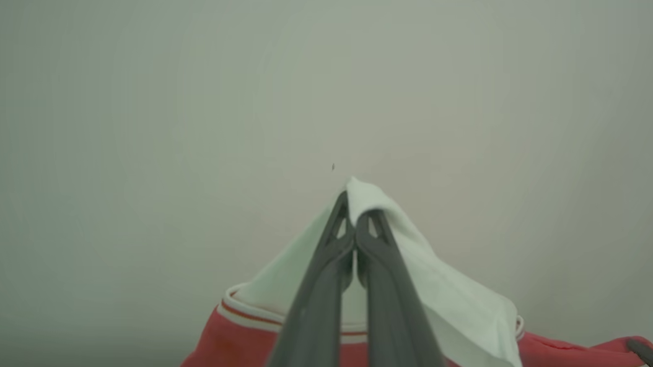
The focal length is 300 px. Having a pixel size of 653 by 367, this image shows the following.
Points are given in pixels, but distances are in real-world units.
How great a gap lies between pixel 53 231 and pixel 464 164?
0.592m

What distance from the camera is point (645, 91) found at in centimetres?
52.4

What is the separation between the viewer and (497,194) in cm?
52.9

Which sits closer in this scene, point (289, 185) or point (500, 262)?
point (289, 185)

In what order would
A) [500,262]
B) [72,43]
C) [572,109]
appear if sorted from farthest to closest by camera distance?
[500,262] → [572,109] → [72,43]

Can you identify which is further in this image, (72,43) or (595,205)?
(595,205)

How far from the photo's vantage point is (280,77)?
15.50 inches

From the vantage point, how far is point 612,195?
23.62 inches

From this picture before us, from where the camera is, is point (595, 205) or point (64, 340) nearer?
point (64, 340)

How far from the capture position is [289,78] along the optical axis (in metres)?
0.396

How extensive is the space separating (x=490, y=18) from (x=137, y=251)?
1.964ft

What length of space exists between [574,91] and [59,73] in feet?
2.470

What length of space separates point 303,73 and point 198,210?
0.760ft

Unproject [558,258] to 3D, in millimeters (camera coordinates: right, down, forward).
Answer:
(518, 168, 618)

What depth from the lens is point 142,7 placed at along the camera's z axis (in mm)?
340

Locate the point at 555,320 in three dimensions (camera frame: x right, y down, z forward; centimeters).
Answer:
(57.0, 34.4, 68.2)

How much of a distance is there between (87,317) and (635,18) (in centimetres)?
100.5

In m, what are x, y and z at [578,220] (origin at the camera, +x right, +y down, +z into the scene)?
(0.547, 0.080, 0.598)

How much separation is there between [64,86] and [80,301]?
27.8 centimetres

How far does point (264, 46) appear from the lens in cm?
37.8

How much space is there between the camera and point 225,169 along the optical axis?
41.4 cm

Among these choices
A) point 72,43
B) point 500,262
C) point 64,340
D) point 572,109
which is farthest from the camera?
point 500,262

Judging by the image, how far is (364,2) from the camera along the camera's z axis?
0.385 meters
